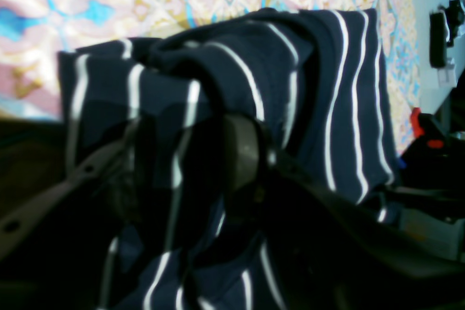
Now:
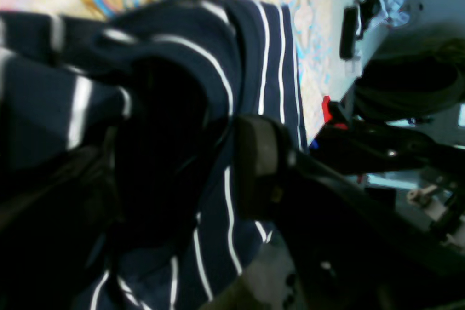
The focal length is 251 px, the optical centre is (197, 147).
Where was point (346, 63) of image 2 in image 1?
[438, 72]
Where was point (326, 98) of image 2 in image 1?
[415, 110]
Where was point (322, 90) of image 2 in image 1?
[409, 101]
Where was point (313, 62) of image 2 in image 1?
[397, 71]
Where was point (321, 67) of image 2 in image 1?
[408, 76]
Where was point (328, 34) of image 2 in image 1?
[414, 40]
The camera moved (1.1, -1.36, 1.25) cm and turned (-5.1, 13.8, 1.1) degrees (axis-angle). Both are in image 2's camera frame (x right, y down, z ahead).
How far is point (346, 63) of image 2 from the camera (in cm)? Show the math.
Match in image 1: (438, 72)
Lens distortion: small
Without the rotation = (438, 72) rotated by (5.1, -13.8, -1.1) degrees = (345, 59)
Disparity in y = 59 - 63 = -4 px, too small to triangulate
Depth ≈ 41.8 cm
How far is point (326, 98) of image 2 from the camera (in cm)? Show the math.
Match in image 1: (415, 110)
Lens distortion: small
Without the rotation = (415, 110) rotated by (5.1, -13.8, -1.1) degrees = (327, 91)
Disparity in y = 91 - 98 = -7 px, too small to triangulate
Depth ≈ 36.9 cm
